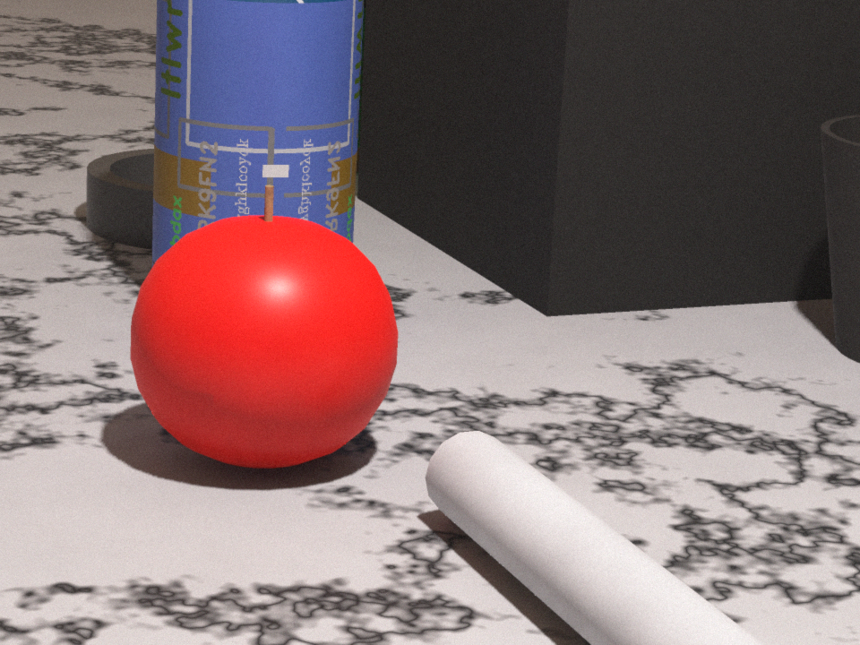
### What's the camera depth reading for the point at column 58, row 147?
About 1058 millimeters

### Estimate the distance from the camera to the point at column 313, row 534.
About 583 millimeters

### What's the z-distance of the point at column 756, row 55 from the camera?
About 811 millimeters

